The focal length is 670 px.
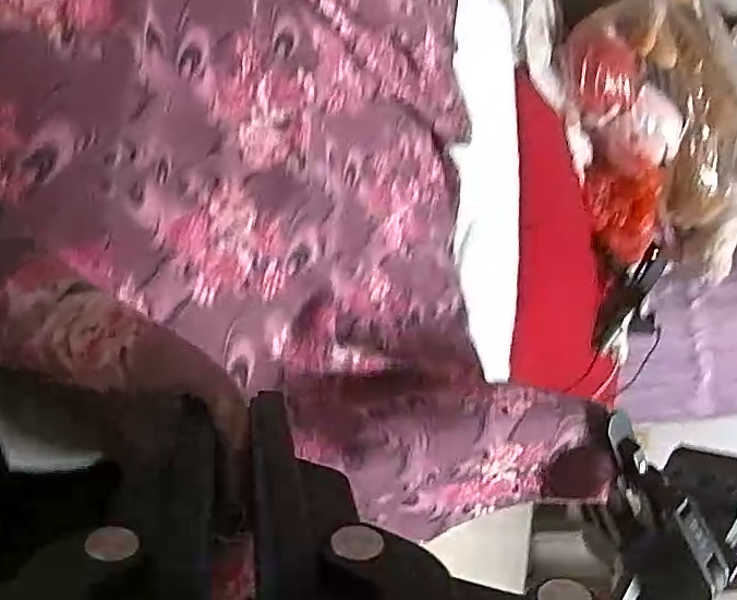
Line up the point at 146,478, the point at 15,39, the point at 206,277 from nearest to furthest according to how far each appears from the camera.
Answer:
the point at 146,478 < the point at 15,39 < the point at 206,277

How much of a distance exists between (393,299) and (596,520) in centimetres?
22.6

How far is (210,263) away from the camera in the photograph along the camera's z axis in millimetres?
270

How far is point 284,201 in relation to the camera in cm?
30.7

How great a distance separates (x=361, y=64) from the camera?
0.381 metres

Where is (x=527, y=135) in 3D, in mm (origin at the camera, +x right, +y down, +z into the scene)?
(221, -216, 880)

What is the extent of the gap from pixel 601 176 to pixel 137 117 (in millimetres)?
1040

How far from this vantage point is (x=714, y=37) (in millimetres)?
1060

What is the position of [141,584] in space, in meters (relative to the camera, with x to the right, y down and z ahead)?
(-0.026, 0.035, 0.073)

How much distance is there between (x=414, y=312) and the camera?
0.419m

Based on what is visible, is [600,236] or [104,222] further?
[600,236]

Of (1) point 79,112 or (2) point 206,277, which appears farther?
(2) point 206,277

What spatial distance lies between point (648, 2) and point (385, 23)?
87.4cm

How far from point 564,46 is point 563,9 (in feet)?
0.800

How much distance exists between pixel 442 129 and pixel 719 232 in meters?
0.970

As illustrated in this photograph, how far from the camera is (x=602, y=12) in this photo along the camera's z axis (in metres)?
1.067

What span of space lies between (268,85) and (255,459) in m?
0.233

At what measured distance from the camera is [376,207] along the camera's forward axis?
1.267 feet

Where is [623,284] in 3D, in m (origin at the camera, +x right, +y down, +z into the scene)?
(0.466, -0.020, 1.163)

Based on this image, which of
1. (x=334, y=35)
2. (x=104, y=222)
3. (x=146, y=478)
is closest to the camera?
(x=146, y=478)

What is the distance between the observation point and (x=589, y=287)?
1.083 metres

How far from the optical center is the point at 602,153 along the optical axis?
1.102m

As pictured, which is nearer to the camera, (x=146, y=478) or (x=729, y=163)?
(x=146, y=478)
